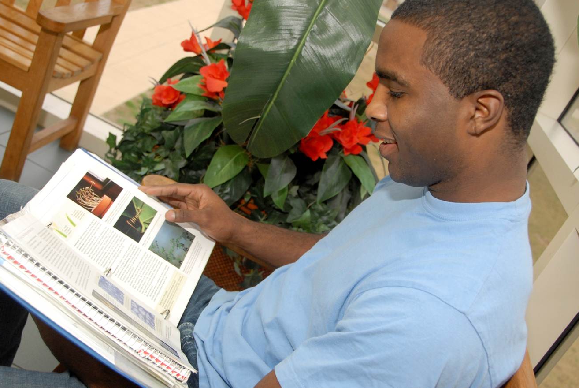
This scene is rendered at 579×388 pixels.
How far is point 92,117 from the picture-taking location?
2.80 m

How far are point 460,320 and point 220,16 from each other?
1763 mm

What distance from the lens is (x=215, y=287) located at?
1.30 metres

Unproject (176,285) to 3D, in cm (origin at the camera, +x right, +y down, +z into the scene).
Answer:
(-23, 18, 115)

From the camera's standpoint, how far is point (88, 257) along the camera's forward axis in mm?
1021

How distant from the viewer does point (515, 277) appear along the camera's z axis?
823mm

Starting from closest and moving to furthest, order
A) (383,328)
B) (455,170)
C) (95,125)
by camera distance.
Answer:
(383,328) < (455,170) < (95,125)

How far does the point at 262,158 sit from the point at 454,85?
2.87ft

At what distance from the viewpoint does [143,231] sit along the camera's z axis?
116 cm

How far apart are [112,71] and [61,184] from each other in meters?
1.76

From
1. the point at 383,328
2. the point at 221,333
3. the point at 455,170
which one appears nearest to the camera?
the point at 383,328

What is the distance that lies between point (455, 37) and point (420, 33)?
6cm

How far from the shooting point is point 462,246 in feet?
2.71

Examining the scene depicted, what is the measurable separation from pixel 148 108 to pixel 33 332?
2.44 feet

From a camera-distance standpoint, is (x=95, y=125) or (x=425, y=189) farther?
(x=95, y=125)

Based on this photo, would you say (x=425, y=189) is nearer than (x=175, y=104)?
Yes

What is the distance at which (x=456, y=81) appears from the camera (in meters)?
0.81

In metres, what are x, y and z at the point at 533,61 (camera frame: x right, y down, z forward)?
(0.34, -0.18, 0.79)

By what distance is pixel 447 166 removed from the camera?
34.2 inches

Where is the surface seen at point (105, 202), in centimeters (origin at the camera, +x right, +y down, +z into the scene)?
(-36, 2, 113)

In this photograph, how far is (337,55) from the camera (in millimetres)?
1093

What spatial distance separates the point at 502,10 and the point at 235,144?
3.12 ft

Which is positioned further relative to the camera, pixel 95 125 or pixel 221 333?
pixel 95 125
